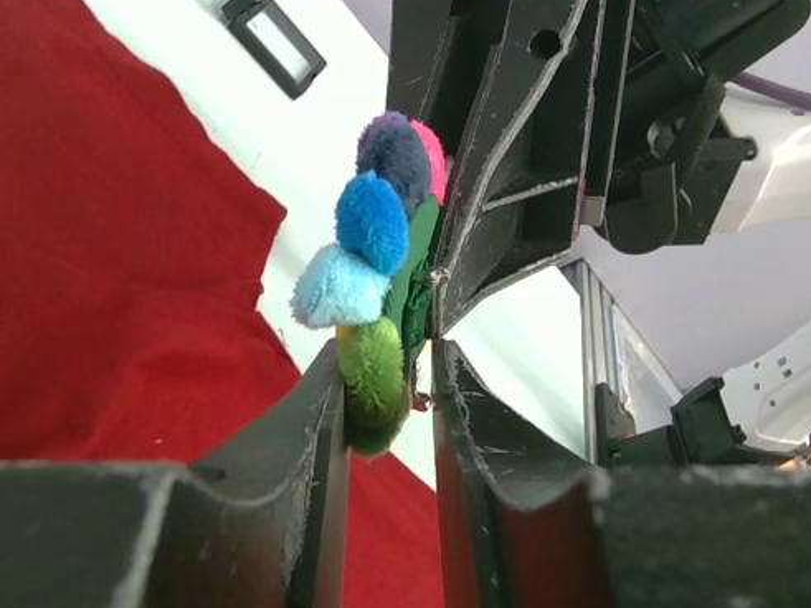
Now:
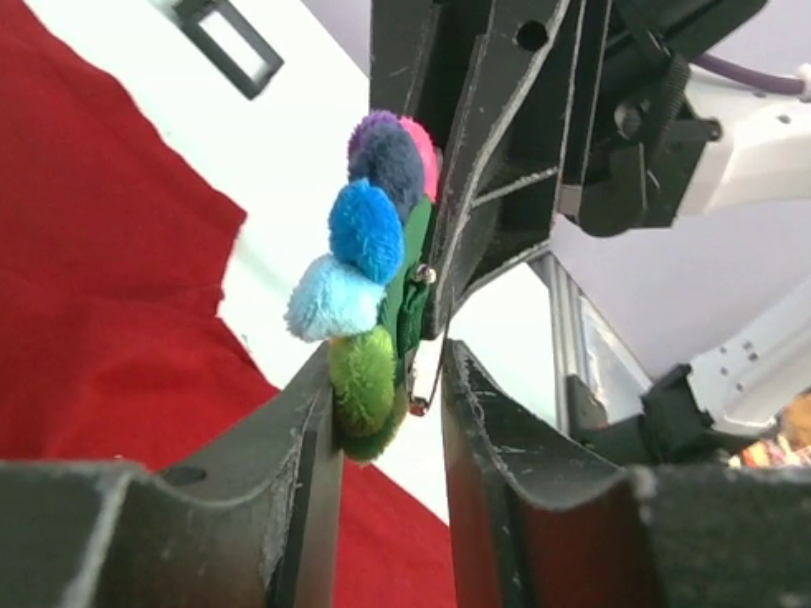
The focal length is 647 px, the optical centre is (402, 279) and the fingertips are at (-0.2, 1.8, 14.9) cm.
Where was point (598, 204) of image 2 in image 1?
[629, 220]
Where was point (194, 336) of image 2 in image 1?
[232, 327]
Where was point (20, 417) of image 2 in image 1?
[69, 399]
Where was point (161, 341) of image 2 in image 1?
[201, 331]
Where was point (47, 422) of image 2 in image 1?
[94, 405]
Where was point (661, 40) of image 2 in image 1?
[695, 60]
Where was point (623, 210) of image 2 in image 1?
[655, 228]
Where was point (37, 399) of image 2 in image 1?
[85, 382]
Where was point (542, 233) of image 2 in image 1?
[563, 243]
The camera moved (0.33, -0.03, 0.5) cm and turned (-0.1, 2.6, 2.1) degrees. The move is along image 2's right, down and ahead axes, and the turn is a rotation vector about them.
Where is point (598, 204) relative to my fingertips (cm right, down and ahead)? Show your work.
Match in image 1: (629, 220)
Lens distortion: small
Without the rotation = (629, 220) rotated by (0.1, -2.6, -2.1) degrees = (594, 212)
Parallax in y = 212 - 204 = 8 px, too small to triangulate
Estimated depth ≈ 29.4 cm
Right of the camera = (x - centre x) * depth / focal length = (598 - 402) * 29.4 / 647 = 8.9 cm
Down from the camera = (y - centre y) * depth / focal length = (204 - 279) * 29.4 / 647 = -3.4 cm
From the fingertips = (right, down, depth) - fingertips = (8.9, -3.4, 29.4) - (-0.2, 1.8, 14.9) = (9.1, -5.2, 14.5) cm
Between the fingers? no
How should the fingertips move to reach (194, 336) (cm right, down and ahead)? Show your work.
Match in image 1: (232, 327)
Lens distortion: small
Without the rotation = (232, 327) rotated by (0.1, -2.6, -2.1) degrees = (202, 333)
Parallax in x = 202 - 194 = 8 px, too small to triangulate
Estimated depth ≈ 30.6 cm
Right of the camera = (x - centre x) * depth / focal length = (194 - 402) * 30.6 / 647 = -9.8 cm
Down from the camera = (y - centre y) * depth / focal length = (336 - 279) * 30.6 / 647 = 2.7 cm
From the fingertips = (right, down, depth) - fingertips = (-9.8, 2.7, 30.6) - (-0.2, 1.8, 14.9) = (-9.6, 0.9, 15.7) cm
Between the fingers? no
